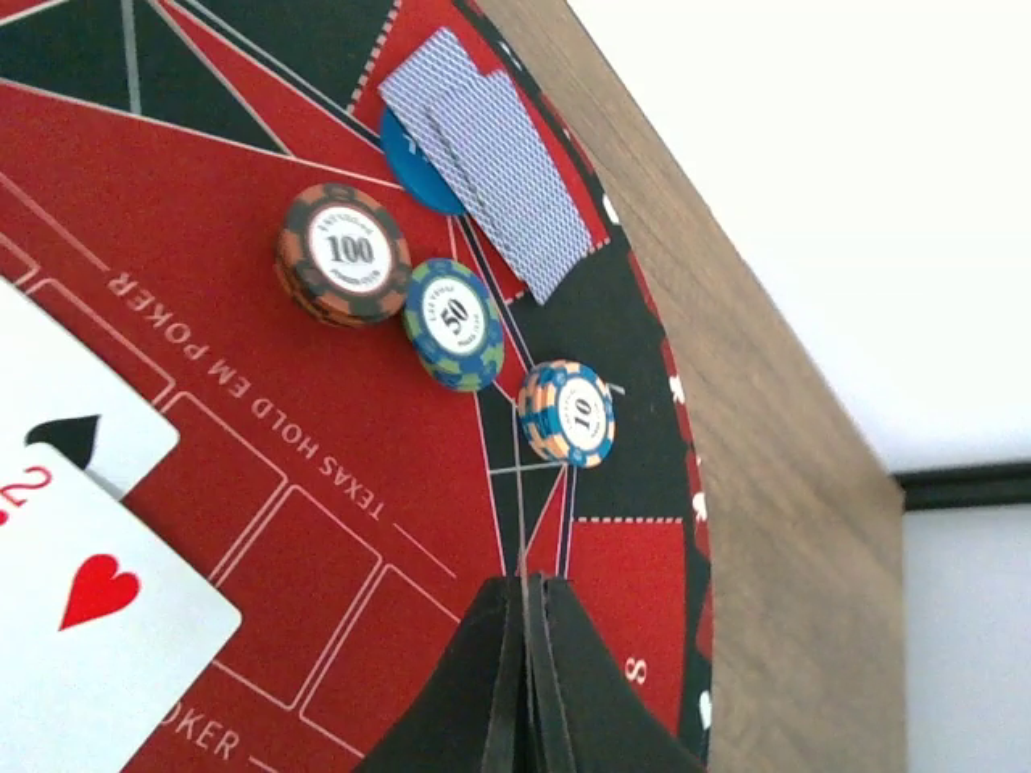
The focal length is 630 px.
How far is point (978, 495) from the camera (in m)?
0.536
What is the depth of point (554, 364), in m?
0.240
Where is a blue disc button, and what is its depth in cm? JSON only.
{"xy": [406, 161], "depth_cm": 22.0}
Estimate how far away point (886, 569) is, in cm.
48.4
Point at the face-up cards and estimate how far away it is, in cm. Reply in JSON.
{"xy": [81, 612], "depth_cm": 12.9}
